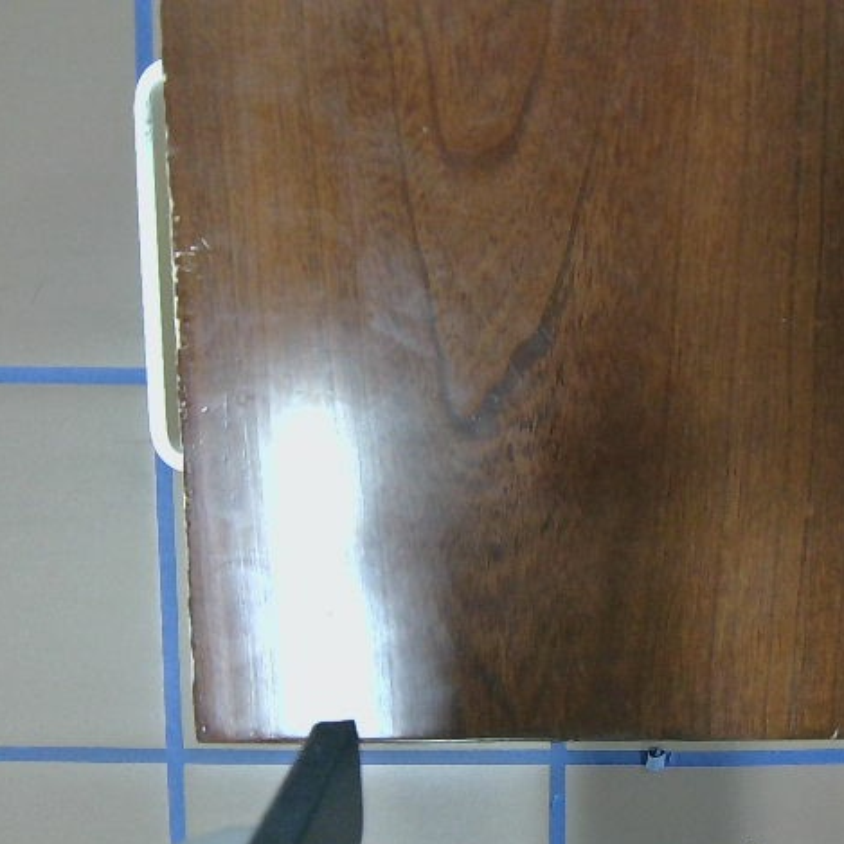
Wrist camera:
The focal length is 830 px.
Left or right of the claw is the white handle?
left
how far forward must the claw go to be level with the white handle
19.1 centimetres
